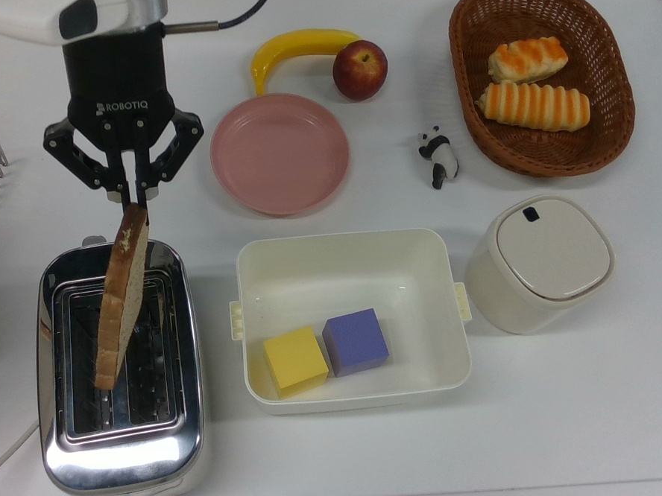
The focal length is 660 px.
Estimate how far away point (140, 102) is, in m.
0.526
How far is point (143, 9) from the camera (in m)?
0.464
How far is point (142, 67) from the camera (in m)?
0.490
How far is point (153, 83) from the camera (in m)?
0.505
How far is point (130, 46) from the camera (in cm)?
47.7
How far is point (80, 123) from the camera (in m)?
0.524
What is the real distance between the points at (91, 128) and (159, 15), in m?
0.109
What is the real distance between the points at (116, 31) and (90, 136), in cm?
9.5
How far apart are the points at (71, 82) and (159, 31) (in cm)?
7.6
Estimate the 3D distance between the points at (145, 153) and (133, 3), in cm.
12.8
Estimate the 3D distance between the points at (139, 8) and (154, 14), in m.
0.015
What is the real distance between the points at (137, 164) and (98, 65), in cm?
9.6
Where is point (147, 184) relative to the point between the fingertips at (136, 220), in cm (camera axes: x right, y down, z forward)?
1.6, -3.1, -3.1
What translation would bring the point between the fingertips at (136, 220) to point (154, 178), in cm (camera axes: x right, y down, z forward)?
2.1, -3.6, -2.6
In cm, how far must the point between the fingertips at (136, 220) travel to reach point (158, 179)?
5.0
